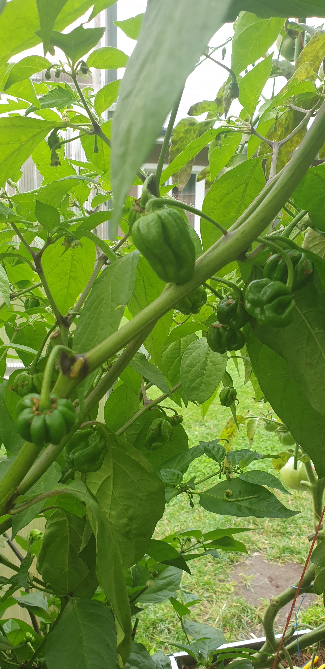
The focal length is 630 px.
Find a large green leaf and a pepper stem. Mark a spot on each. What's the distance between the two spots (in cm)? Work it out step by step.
Large green leaf: at (128, 498), depth ≈ 50.5 cm
Pepper stem: at (49, 376), depth ≈ 33.4 cm
Offset in the image plane ≈ 11.3 cm
Depth offset = 50.5 − 33.4 = 17.1 cm
Total distance = √(offset in the image plane² + depth offset²) = √(11.3² + 17.1²) = 20.5 cm
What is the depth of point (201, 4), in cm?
22.8
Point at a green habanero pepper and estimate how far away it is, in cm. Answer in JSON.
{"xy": [166, 244], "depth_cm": 33.9}
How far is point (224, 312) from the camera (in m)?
0.474
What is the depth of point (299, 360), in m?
0.437
